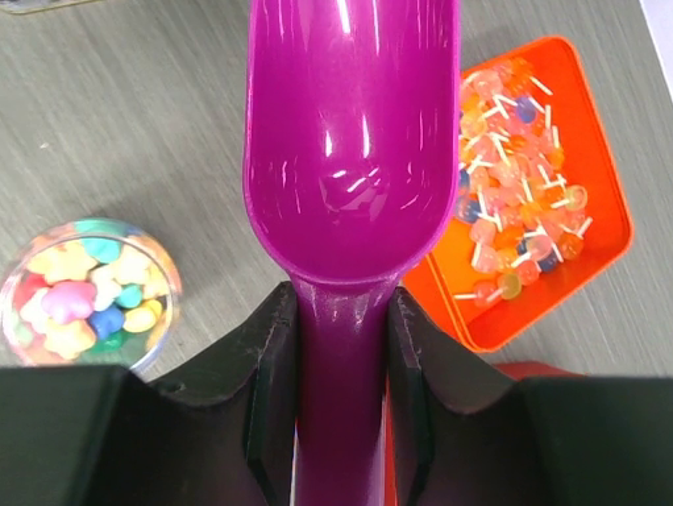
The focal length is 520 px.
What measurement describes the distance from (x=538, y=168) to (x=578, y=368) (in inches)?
7.57

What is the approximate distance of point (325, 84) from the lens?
15.2 cm

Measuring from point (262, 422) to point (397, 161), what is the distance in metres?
0.090

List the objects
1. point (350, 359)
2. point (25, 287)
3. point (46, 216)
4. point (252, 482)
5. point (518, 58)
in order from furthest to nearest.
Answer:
point (518, 58), point (46, 216), point (25, 287), point (350, 359), point (252, 482)

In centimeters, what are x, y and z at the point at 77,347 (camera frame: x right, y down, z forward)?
(-12.8, 4.6, 25.8)

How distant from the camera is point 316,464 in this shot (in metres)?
0.130

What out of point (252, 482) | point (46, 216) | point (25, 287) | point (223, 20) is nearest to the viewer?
point (252, 482)

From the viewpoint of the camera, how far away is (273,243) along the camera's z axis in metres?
0.133

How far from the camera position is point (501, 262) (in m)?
0.419

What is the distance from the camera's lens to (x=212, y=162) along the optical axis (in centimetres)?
33.7

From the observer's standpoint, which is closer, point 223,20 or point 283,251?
point 283,251

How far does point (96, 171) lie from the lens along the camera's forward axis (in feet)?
1.020

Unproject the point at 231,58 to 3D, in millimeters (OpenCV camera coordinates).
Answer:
(-69, -128, 338)

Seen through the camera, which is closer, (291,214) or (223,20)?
(291,214)

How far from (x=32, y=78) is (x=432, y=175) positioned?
267mm

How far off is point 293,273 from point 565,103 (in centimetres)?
36.2

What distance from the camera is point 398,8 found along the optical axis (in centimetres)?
14.2

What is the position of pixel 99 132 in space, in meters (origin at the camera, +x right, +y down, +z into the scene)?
(-0.142, -0.072, 0.310)

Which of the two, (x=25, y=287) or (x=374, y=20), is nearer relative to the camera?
(x=374, y=20)

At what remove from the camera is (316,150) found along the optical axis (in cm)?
14.8

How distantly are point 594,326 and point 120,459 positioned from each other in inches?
20.13

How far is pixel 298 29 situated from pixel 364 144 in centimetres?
3.9

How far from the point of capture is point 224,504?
0.063 m
